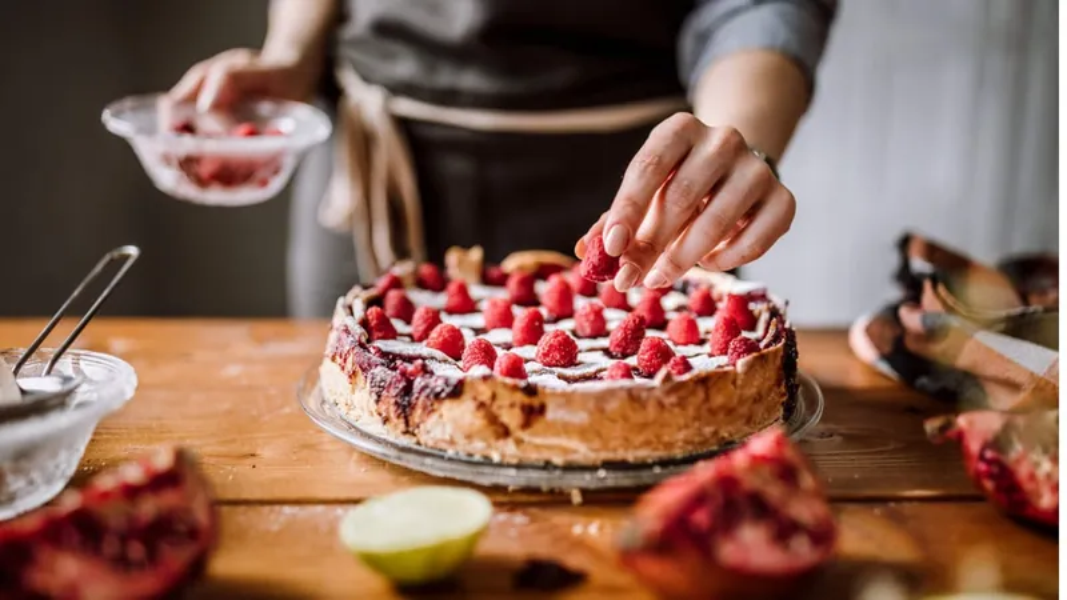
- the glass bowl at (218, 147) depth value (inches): 42.4
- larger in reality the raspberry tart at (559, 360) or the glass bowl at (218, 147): raspberry tart
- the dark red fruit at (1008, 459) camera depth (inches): 30.3
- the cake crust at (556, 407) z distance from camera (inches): 32.3
